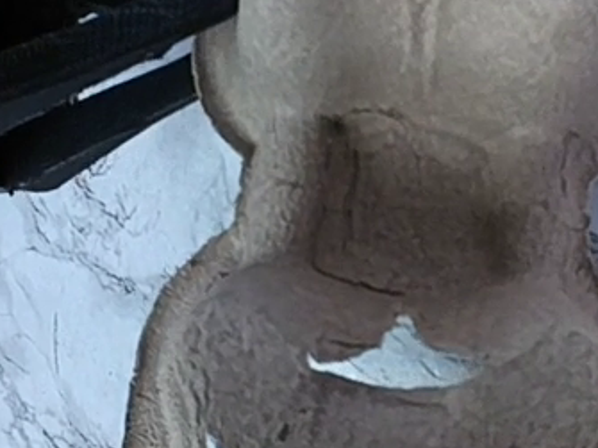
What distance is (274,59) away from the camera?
0.341 feet

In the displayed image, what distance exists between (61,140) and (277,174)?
0.260 feet

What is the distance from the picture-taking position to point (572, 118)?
93 mm

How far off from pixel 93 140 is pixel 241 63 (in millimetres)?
60

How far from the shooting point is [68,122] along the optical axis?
15.6 cm

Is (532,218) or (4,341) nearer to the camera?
(532,218)

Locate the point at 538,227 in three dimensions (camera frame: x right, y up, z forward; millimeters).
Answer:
(38, -1, 94)

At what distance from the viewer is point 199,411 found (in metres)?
0.082

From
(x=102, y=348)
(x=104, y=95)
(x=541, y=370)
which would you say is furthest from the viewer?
(x=102, y=348)

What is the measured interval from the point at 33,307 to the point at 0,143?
0.526ft

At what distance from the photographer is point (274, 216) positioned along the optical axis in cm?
10.4

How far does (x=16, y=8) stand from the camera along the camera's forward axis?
138mm

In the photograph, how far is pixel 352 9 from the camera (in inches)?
3.71

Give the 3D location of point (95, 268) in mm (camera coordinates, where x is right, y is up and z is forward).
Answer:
(-88, -19, 257)

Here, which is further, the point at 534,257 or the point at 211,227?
the point at 211,227

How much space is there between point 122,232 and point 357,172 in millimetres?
164

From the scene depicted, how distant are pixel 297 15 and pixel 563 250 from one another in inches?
2.27

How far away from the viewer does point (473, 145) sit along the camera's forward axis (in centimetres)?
9.7

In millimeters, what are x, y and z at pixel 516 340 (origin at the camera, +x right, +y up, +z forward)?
(31, -17, 83)

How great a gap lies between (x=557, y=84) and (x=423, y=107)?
23 mm

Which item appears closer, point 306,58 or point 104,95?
point 306,58

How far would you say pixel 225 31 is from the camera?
0.117m

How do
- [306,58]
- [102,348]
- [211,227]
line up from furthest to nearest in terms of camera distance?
[102,348]
[211,227]
[306,58]
